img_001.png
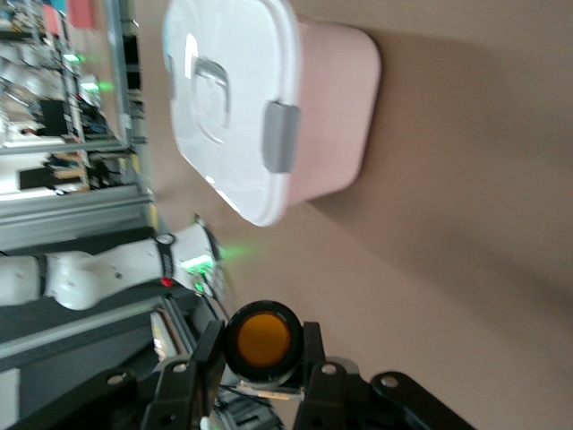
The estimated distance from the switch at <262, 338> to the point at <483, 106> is 29 cm.
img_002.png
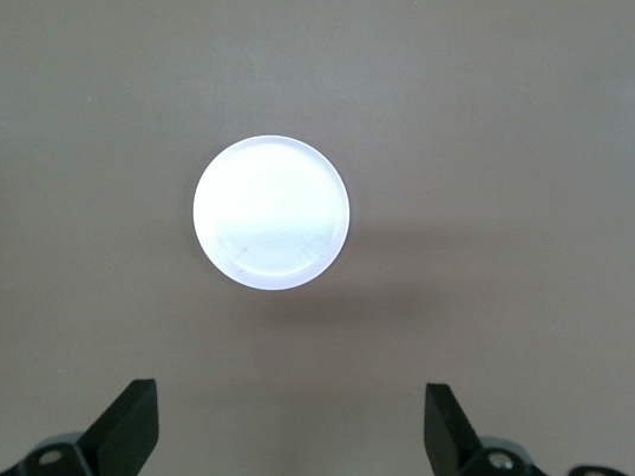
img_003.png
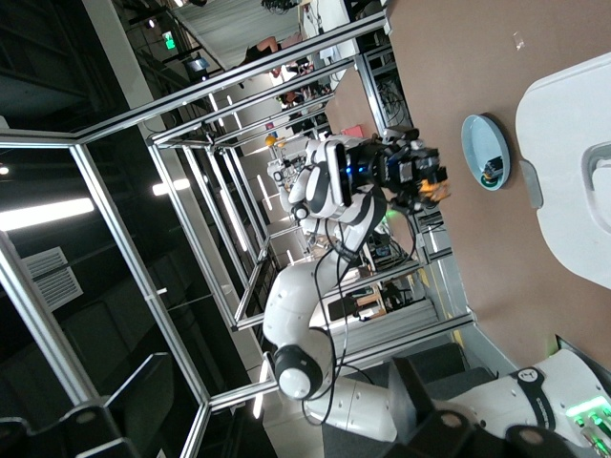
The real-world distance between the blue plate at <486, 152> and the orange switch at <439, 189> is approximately 42 cm.
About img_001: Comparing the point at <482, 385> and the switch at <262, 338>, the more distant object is the point at <482, 385>.
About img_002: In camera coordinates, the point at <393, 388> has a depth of 60 cm.
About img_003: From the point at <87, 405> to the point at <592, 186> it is 44 cm.
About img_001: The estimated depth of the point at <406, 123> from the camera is 38 cm.
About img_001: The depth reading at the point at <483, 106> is 31 cm.
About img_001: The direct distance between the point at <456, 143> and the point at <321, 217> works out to 24 cm.
